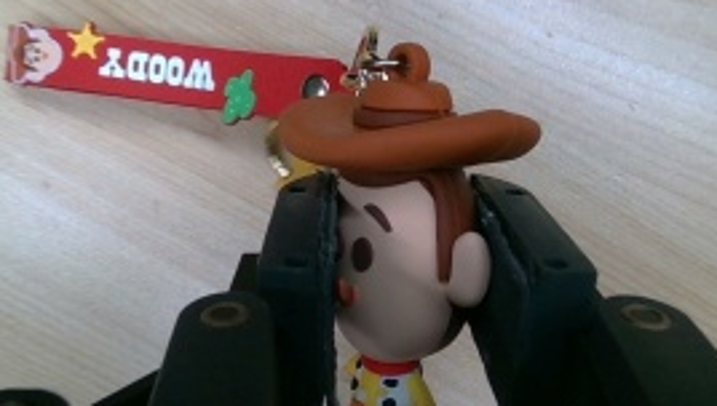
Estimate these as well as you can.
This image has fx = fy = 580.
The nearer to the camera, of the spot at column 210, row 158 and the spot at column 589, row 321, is the spot at column 589, row 321.
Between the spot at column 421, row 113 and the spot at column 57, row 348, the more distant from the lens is the spot at column 57, row 348.
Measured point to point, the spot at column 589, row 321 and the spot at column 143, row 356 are 143 millimeters apart.
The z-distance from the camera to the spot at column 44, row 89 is 175 millimeters.
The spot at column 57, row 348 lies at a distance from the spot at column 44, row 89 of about 79 millimeters.
